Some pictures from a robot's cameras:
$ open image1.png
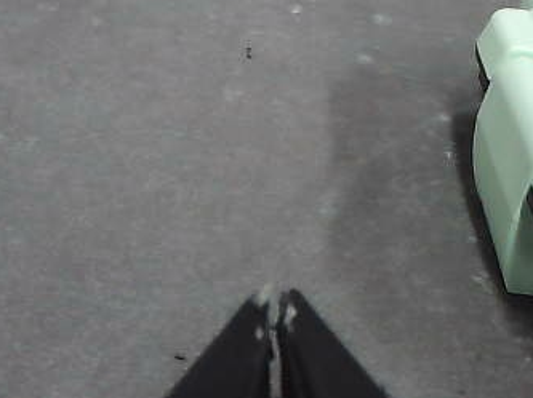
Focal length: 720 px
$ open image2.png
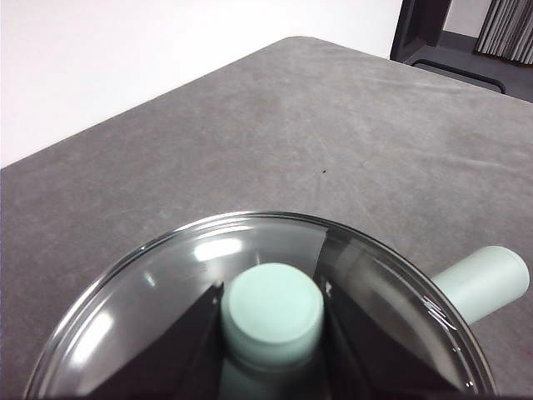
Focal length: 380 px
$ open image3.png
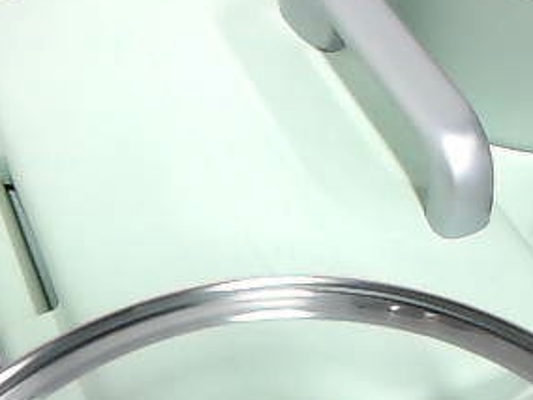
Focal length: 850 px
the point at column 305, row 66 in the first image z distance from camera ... 450 millimetres
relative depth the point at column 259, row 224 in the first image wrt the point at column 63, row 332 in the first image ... 58 millimetres
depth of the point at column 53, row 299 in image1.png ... 278 millimetres
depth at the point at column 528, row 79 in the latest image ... 351 millimetres
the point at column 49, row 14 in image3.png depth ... 391 millimetres
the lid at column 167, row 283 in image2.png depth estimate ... 158 millimetres
